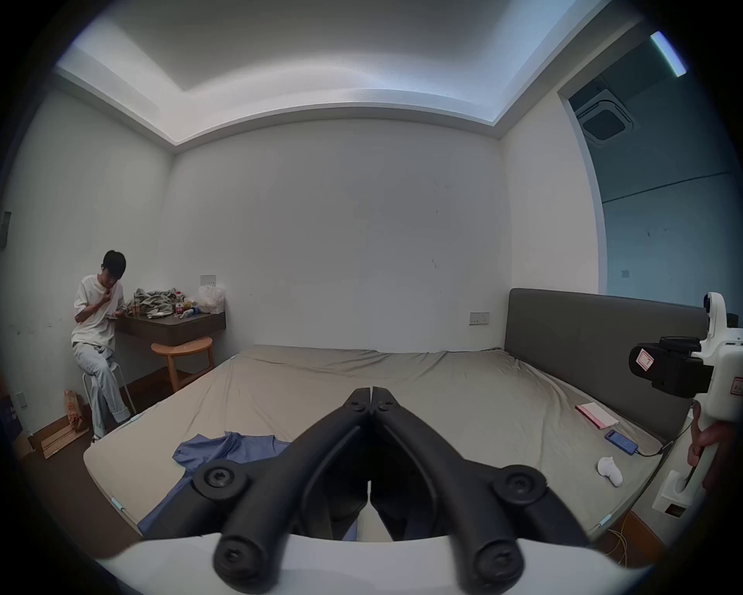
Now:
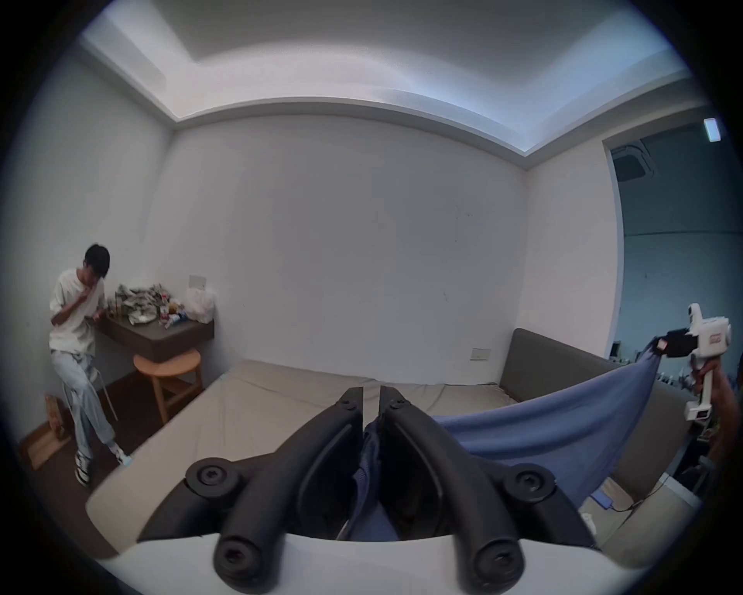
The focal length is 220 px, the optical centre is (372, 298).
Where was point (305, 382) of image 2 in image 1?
[310, 356]
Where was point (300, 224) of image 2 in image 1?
[294, 216]
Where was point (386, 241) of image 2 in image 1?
[372, 220]
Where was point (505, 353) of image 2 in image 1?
[506, 316]
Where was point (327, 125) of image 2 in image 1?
[308, 129]
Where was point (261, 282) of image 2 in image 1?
[264, 271]
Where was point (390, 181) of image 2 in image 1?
[369, 168]
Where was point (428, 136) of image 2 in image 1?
[399, 125]
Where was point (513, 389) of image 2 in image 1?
[517, 349]
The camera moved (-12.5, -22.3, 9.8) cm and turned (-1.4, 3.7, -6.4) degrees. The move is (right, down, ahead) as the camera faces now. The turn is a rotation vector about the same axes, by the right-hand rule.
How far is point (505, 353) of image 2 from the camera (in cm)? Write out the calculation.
Match in image 1: (506, 316)
Lens distortion: too large to triangulate
Depth ≈ 153.6 cm
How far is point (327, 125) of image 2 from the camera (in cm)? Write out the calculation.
Match in image 1: (308, 129)
Lens distortion: too large to triangulate
Depth ≈ 127.1 cm
